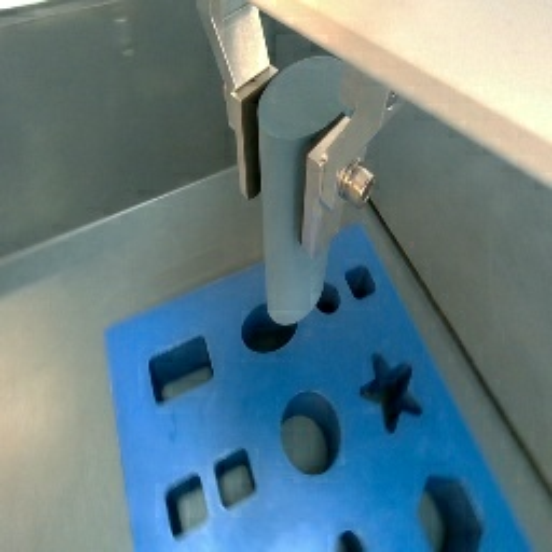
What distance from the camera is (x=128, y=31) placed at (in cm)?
28.2

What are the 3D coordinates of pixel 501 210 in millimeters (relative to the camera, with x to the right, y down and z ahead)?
(208, -44, 299)

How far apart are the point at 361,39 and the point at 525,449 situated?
324mm

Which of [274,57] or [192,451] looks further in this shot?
[274,57]

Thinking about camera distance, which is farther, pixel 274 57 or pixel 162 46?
pixel 274 57

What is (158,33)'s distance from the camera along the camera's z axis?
29.3 cm

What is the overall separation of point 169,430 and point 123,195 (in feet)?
0.691

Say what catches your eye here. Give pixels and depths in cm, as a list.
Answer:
- blue holed block [238, 410]: 23.6 cm

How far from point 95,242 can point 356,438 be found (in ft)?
0.939

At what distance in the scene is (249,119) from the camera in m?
0.130

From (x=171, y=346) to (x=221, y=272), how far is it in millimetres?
100

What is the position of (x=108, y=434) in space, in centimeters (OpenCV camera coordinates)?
(-13.0, 9.6, 27.0)

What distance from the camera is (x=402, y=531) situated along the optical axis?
212mm

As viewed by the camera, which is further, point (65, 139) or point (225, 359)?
point (65, 139)

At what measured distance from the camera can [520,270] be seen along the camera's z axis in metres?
0.288

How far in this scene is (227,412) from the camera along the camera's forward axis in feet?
0.771

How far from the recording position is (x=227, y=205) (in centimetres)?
37.5

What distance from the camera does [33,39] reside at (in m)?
0.257
